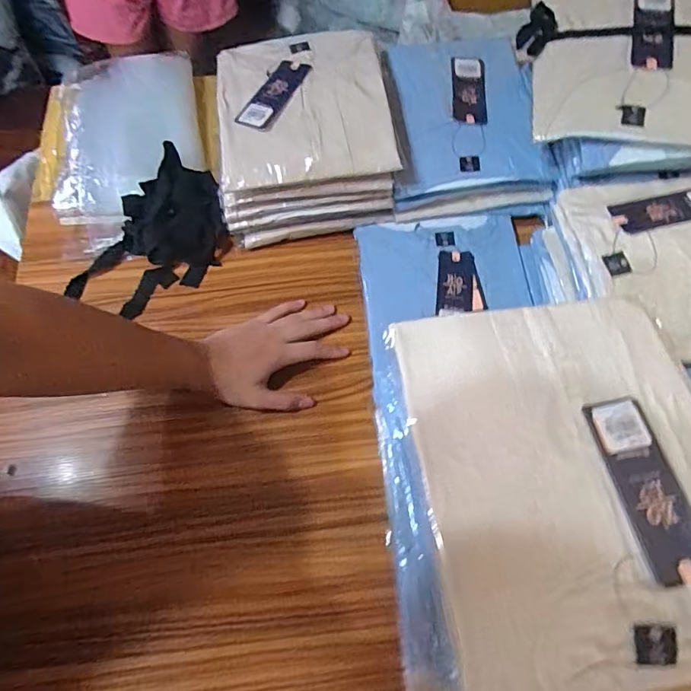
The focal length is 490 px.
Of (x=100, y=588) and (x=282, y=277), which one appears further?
(x=282, y=277)

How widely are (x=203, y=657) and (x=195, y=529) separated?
119 millimetres

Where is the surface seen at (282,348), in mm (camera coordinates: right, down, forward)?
(-73, 4, 571)

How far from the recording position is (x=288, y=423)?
0.58 meters

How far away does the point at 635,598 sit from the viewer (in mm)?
303

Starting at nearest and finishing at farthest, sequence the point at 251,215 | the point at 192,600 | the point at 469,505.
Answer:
the point at 469,505
the point at 192,600
the point at 251,215

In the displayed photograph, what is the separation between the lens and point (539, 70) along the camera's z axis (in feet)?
1.91

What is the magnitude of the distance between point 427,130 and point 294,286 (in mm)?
269

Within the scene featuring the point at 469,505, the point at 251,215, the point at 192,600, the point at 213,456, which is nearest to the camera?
the point at 469,505

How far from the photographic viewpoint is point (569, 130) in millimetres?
545

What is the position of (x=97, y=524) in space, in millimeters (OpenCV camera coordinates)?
(-265, 192, 528)

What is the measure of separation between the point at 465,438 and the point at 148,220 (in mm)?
515

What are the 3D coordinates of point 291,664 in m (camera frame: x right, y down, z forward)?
(-0.052, 0.310, 0.478)

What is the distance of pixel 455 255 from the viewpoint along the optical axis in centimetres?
62.9

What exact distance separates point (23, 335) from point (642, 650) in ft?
1.56

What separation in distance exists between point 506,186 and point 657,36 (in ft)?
0.72

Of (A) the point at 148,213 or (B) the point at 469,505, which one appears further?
(A) the point at 148,213

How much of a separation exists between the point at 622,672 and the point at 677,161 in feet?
1.74

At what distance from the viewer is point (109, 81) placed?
72.3 cm

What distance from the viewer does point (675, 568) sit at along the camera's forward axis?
12.18 inches

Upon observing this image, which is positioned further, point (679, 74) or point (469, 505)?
point (679, 74)

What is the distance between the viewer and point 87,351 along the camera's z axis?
1.395 ft

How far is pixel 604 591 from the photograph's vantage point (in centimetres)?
30.5
